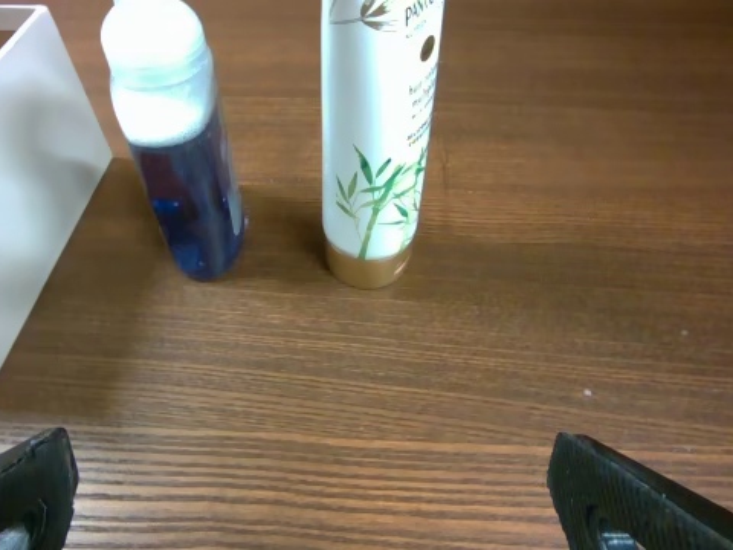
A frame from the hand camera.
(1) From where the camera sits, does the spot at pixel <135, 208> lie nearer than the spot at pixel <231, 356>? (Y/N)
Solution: N.
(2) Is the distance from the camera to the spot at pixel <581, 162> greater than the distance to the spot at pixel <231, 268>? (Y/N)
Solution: Y.
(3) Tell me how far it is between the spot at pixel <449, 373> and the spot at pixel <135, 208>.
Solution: 218 mm.
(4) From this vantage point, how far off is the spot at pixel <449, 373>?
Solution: 246 mm.
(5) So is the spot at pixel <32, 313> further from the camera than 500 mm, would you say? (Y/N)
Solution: N.
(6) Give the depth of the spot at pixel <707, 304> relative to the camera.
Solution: 279 mm.
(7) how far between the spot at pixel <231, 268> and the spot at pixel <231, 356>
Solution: 58 mm.
